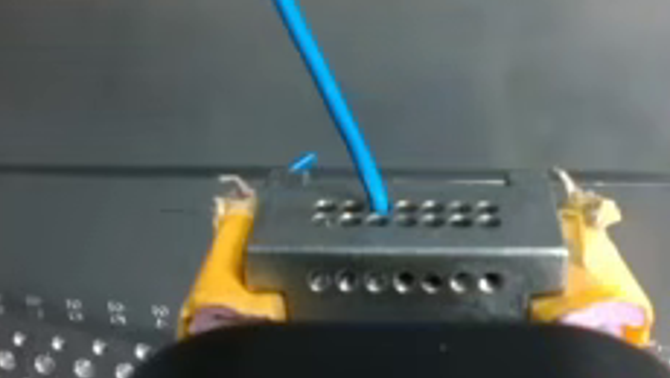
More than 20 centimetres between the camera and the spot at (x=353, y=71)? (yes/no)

Yes

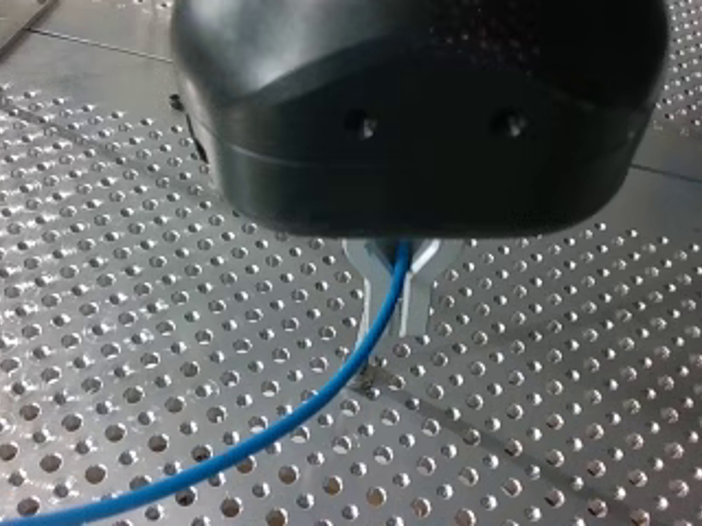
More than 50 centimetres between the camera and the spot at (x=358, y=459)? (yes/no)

No

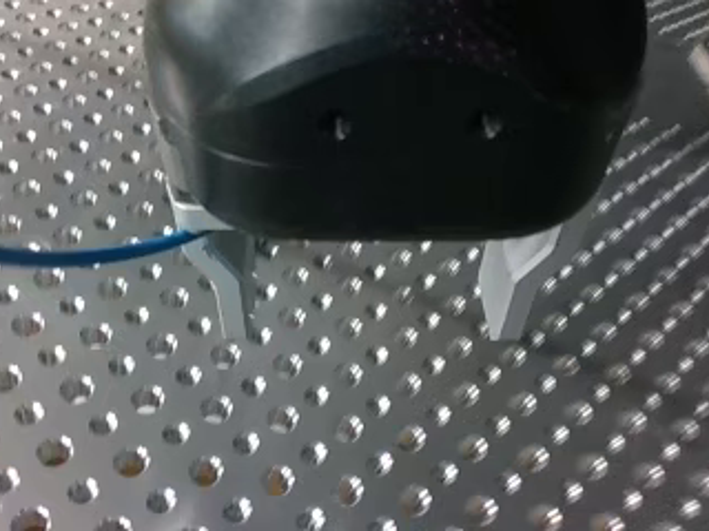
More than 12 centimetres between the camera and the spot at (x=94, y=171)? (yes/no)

Yes

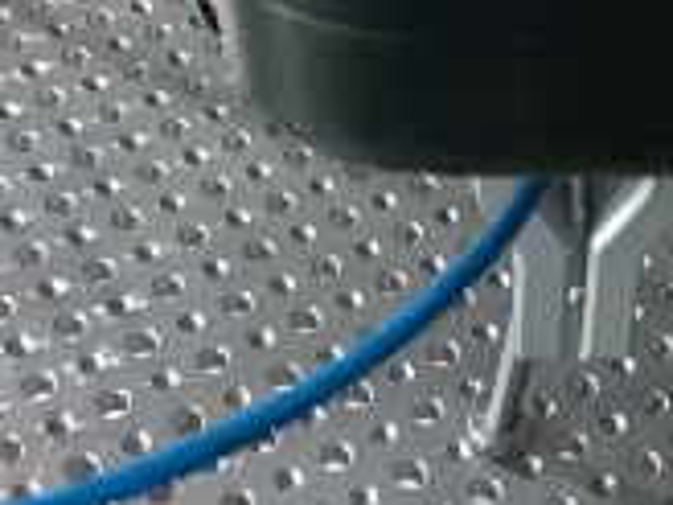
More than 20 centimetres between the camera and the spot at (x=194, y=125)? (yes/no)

Yes

